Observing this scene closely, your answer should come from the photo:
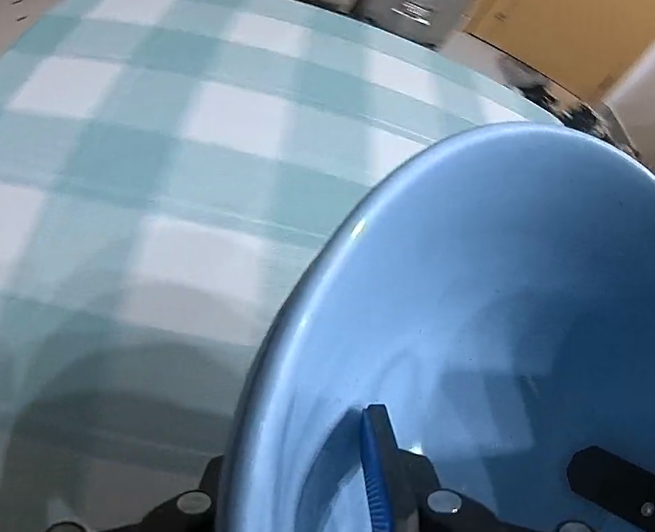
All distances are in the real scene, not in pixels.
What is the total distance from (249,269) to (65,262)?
109mm

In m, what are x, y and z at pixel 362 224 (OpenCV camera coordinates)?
(0.006, -0.007, 0.076)

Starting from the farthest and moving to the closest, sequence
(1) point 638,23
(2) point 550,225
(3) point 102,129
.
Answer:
1. (1) point 638,23
2. (3) point 102,129
3. (2) point 550,225

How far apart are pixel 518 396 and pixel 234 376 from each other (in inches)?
5.56

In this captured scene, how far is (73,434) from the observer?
174 millimetres

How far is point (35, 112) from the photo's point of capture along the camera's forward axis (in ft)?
0.841

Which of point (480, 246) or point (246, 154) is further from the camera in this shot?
point (246, 154)

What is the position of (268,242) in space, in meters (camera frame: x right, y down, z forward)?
(-0.036, -0.015, 0.268)

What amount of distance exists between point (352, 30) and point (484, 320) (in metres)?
0.437

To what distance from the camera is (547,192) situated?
0.337 feet

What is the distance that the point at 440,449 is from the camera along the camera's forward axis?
0.436 feet

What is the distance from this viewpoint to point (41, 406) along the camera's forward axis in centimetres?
17.4

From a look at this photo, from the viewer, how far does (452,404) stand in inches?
5.27

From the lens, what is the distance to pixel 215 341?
22.4 cm

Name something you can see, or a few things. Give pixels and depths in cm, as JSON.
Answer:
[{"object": "blue plates", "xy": [524, 331], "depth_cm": 13.4}]

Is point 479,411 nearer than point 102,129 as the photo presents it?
Yes

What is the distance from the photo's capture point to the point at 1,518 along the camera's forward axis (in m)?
0.137

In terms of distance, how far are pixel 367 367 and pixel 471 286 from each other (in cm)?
3.9
